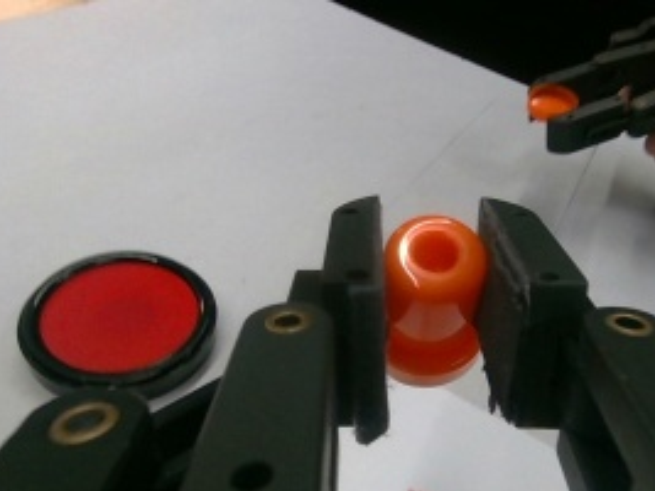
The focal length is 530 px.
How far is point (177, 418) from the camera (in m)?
0.069
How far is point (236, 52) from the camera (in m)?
0.397
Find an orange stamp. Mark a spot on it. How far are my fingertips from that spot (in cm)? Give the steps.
Where the fingertips would meet: pixel (416, 271), depth ≈ 10.8 cm
Orange stamp: pixel (432, 298), depth ≈ 9.2 cm
Forward = object depth - fingertip depth = 9.2 - 10.8 = -1.6 cm
Right of the fingertips ≈ 0.2 cm
Down from the fingertips ≈ 0.5 cm
Total distance = √(forward² + right² + down²) = √((-1.6)² + 0.2² + 0.5²) = 1.7 cm
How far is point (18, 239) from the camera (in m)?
0.231
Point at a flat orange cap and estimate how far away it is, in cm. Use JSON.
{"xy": [550, 99], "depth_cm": 29.2}
